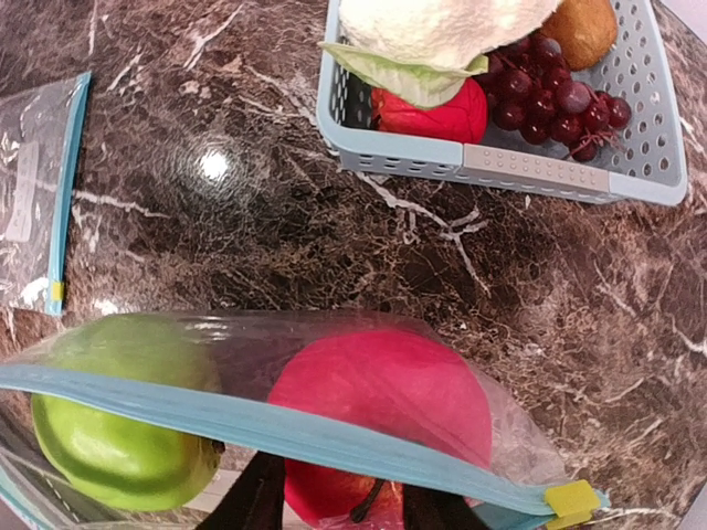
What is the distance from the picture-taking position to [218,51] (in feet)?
0.799

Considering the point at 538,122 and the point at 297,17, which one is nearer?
the point at 538,122

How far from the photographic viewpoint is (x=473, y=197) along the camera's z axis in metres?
0.236

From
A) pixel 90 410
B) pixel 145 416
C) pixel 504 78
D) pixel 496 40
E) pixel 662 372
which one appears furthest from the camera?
pixel 662 372

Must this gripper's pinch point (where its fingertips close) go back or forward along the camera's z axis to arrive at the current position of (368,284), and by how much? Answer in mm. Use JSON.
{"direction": "forward", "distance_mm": 142}

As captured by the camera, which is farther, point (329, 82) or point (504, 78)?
point (504, 78)

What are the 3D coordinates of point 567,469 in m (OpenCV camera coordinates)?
(0.173, 0.158, 0.228)

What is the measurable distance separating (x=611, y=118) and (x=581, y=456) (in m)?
0.245

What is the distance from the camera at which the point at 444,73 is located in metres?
0.130

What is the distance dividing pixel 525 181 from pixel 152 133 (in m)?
0.246

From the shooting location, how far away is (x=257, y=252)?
0.781 feet

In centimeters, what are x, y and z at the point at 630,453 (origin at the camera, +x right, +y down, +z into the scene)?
(24.1, 15.7, 22.7)

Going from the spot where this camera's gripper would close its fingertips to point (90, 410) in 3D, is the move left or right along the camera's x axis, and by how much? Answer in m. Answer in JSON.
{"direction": "left", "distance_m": 0.074}

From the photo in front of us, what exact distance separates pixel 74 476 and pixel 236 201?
0.188 m

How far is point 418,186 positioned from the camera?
0.237 meters

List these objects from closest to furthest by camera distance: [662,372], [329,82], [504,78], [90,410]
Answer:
1. [90,410]
2. [329,82]
3. [504,78]
4. [662,372]

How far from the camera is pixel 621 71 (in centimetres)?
19.4

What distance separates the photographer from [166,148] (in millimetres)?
242

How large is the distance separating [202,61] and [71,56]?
0.487 feet

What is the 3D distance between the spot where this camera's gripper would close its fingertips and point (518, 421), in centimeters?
19.0

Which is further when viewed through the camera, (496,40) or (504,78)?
(504,78)

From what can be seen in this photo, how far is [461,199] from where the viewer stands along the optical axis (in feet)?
0.776

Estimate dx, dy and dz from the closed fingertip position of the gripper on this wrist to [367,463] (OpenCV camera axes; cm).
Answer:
(0.5, -1.2, -2.4)

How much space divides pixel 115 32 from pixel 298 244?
0.258m

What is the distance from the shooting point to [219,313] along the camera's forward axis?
0.776ft

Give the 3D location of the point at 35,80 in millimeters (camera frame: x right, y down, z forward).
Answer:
(-294, -178, 249)

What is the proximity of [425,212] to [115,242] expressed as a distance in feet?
0.717
